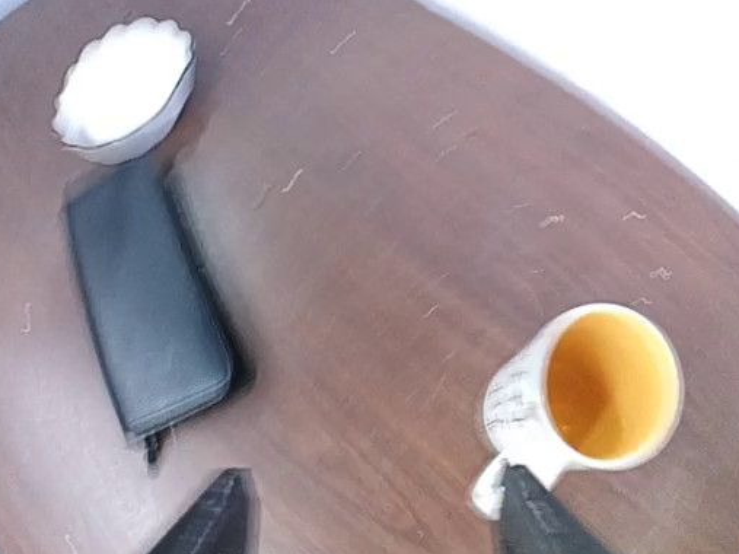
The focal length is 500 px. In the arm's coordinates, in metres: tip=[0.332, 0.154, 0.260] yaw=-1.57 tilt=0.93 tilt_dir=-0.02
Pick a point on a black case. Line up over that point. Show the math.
Black case: at (159, 337)
Spot straight below the gripper: (361, 488)
Offset right in the image ~ -0.145 m
Offset up in the image ~ 0.097 m
Image right, in the arm's axes = (cos(yaw), sin(yaw)) = (cos(-1.57), sin(-1.57)) = (0.001, -1.000)
Image up, in the arm's axes = (-sin(yaw), cos(yaw)) = (1.000, 0.001)
Move = offset right * image right + offset up * image up = -0.145 * (0.001, -1.000) + 0.097 * (1.000, 0.001) = (0.097, 0.145) m
Target = tip + move = (0.332, 0.154) + (0.097, 0.145) = (0.429, 0.299) m
Distance to move = sqrt(0.097**2 + 0.145**2) = 0.174 m
Lined up to begin with (within 0.02 m)? 0.174 >= 0.02, so no
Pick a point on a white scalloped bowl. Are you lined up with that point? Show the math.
White scalloped bowl: at (127, 89)
Spot straight below the gripper: (361, 488)
Offset right in the image ~ -0.225 m
Offset up in the image ~ 0.329 m
Image right, in the arm's axes = (cos(yaw), sin(yaw)) = (cos(-1.57), sin(-1.57)) = (0.001, -1.000)
Image up, in the arm's axes = (-sin(yaw), cos(yaw)) = (1.000, 0.001)
Move = offset right * image right + offset up * image up = -0.225 * (0.001, -1.000) + 0.329 * (1.000, 0.001) = (0.329, 0.225) m
Target = tip + move = (0.332, 0.154) + (0.329, 0.225) = (0.661, 0.379) m
Distance to move = sqrt(0.329**2 + 0.225**2) = 0.399 m
Lined up (within 0.02 m)? 0.399 >= 0.02, so no
